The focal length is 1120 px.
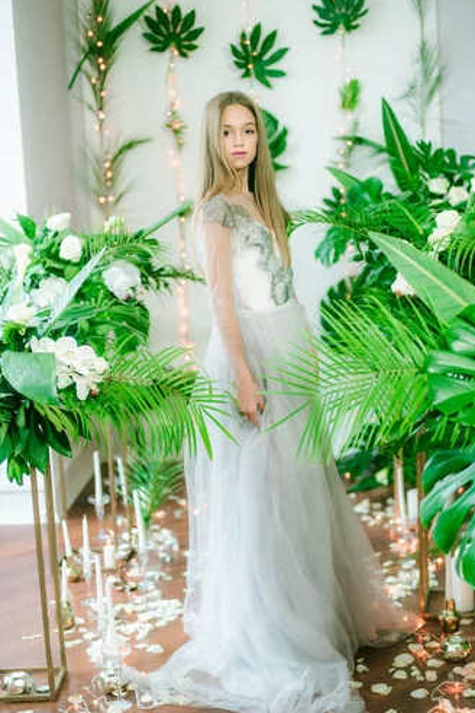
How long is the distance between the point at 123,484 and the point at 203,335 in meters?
1.48

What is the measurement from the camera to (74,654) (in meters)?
3.53

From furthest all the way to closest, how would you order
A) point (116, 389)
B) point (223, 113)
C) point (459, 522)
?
point (223, 113)
point (116, 389)
point (459, 522)

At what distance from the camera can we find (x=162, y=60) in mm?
5373

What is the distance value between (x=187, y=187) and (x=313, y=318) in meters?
0.89

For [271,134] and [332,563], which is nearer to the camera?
[332,563]

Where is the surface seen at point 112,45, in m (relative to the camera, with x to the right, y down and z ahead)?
(-0.60, -1.48, 5.33)

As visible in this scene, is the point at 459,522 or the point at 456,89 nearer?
the point at 459,522

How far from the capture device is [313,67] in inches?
207

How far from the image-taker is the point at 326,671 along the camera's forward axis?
3.12m

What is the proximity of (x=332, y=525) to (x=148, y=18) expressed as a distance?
2.94 meters

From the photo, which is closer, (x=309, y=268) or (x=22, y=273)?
(x=22, y=273)

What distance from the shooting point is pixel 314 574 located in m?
3.26

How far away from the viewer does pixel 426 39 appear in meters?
5.12

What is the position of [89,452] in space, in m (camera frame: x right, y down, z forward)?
(-0.75, 0.49, 5.68)

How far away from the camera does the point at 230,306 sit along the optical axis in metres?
3.23

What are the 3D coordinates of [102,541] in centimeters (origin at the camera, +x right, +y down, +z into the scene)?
(-55, 74, 451)

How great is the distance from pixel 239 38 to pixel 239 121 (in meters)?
2.16

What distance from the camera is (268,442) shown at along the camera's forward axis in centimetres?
326

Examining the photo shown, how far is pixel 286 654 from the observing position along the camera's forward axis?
10.3 ft

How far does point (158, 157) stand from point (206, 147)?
220 cm

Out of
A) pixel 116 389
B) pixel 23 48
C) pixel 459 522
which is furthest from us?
pixel 23 48

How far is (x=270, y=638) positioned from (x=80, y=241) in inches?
55.1
